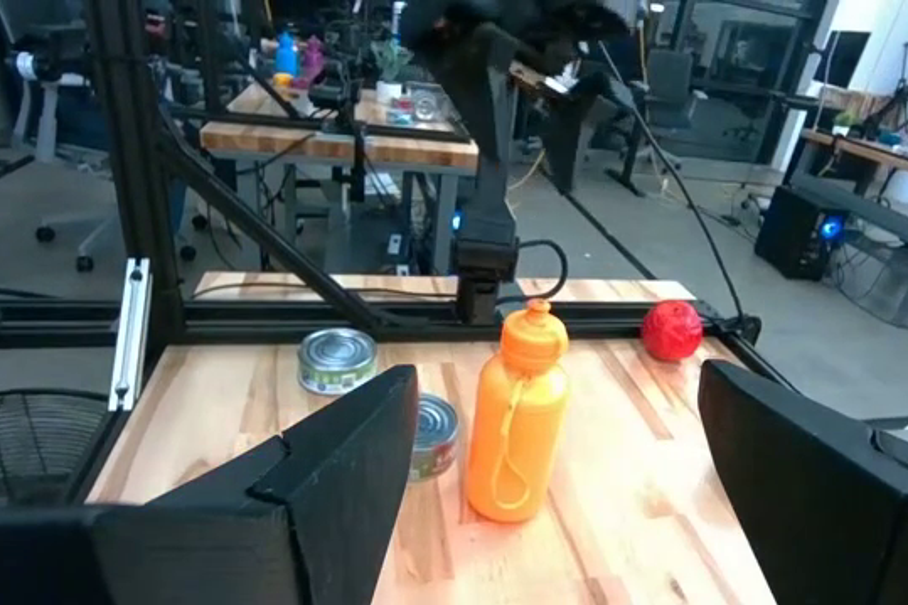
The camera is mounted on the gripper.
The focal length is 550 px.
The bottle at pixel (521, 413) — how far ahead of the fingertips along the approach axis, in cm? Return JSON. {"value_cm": 25.5}
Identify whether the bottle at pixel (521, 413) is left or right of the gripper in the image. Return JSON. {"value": "left"}
